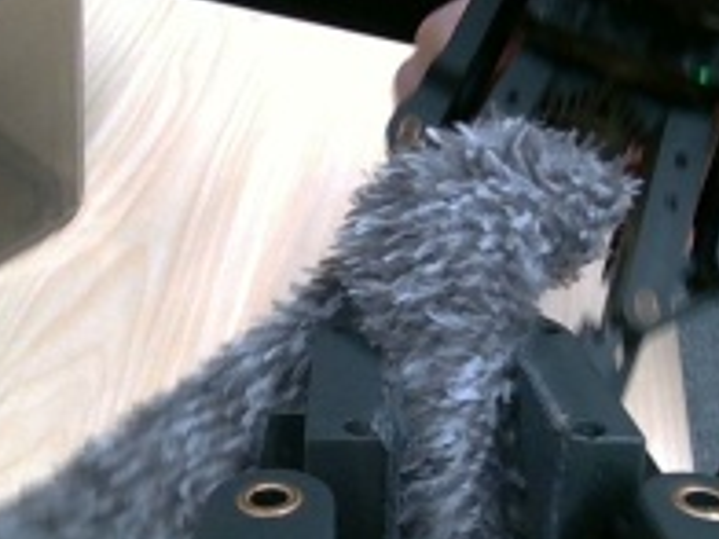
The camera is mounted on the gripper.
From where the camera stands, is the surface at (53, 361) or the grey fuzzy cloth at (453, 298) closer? The grey fuzzy cloth at (453, 298), I think.
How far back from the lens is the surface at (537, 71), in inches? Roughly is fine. The camera is 7 in from the surface at (537, 71).
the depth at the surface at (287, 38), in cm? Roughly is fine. Maybe 47 cm.
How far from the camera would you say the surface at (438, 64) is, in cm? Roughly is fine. Roughly 18 cm from the viewpoint.
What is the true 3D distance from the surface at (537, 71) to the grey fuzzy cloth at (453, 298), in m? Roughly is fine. Around 0.10 m.
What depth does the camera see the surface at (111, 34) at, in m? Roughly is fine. That's 0.45 m.
